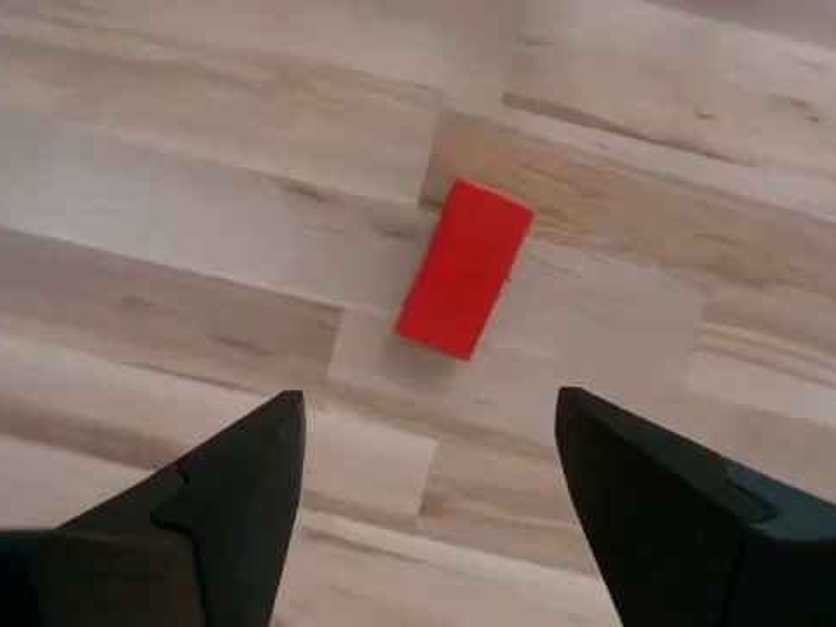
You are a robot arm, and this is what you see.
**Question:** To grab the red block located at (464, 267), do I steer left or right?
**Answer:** From what I can see, right.

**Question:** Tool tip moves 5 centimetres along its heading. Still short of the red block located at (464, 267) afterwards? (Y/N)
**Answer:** Y

